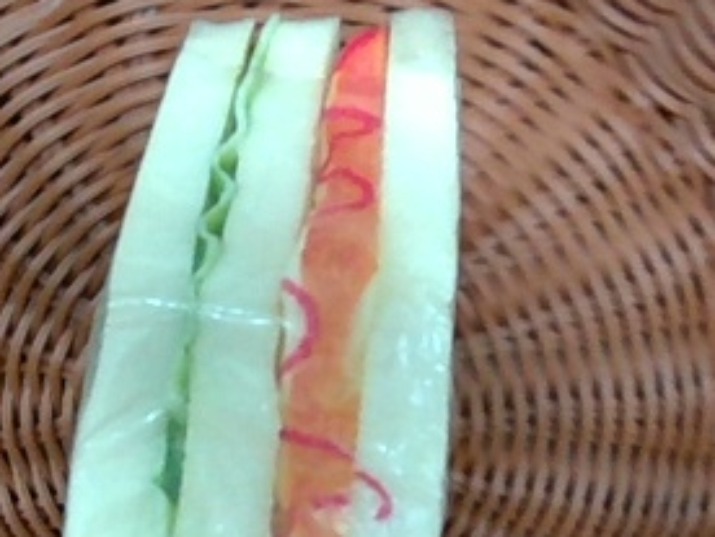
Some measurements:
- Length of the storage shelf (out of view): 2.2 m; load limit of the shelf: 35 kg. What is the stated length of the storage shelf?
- 2.2 m
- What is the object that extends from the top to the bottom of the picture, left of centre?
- A wrapped sandwich
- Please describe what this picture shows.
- A sandwich of white bread with green and orange-red layers, wrapped in clear film, lies on a brown woven surface.
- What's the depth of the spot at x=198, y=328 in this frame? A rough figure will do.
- Roughly 14 centimeters
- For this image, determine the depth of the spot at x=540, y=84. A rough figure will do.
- Roughly 22 centimeters
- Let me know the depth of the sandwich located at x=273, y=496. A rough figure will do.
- Roughly 13 centimeters
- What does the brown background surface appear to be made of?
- Woven wicker or rattan
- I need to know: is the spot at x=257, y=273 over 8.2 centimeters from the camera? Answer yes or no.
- Yes
